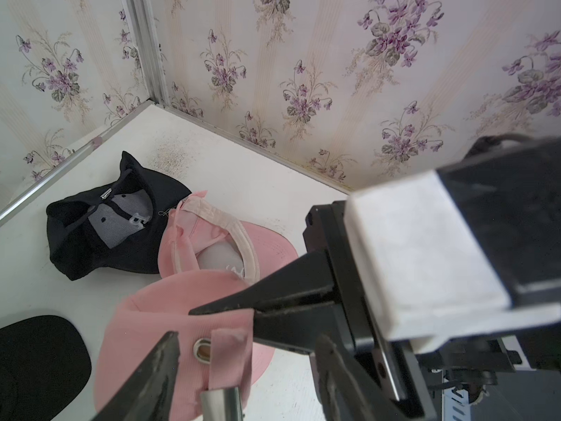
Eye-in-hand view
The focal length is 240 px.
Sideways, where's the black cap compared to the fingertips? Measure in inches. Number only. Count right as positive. -11.7
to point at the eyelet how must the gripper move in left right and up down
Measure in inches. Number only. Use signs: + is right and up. -0.9, -0.8
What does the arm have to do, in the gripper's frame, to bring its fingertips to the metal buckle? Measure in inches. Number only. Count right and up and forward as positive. -0.5, -1.3, -0.2
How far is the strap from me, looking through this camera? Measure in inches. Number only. 4.4
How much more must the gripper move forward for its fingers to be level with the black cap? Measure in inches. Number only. 11.4
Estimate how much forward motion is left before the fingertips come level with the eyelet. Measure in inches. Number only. 0.4
